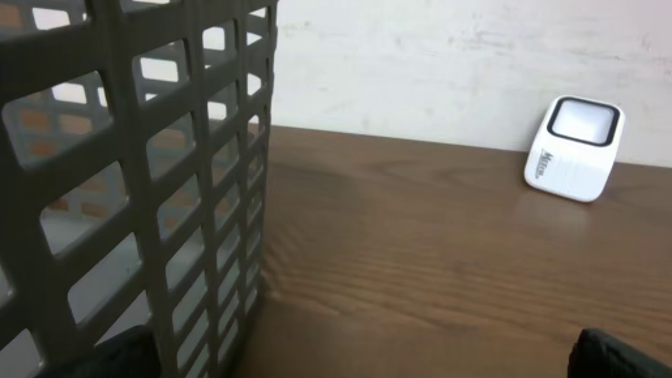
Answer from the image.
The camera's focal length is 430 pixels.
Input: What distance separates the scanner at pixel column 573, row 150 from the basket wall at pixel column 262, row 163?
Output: 378 millimeters
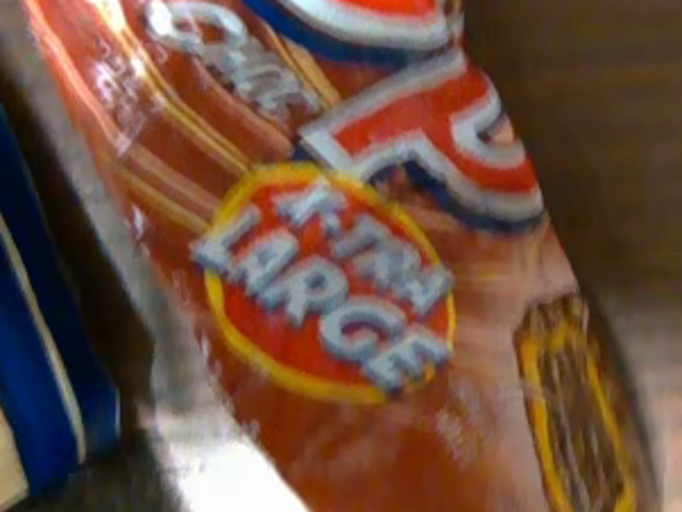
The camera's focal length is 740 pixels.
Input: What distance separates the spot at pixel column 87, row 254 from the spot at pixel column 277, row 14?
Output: 56 millimeters
